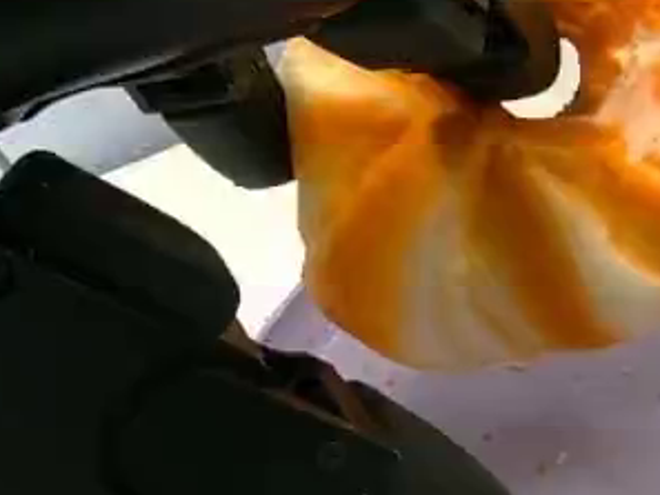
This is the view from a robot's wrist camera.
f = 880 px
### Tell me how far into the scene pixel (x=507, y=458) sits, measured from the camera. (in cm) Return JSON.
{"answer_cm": 20.3}

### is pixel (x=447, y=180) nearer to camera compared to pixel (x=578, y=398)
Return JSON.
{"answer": true}

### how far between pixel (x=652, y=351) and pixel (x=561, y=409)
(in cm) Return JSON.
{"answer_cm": 2.6}

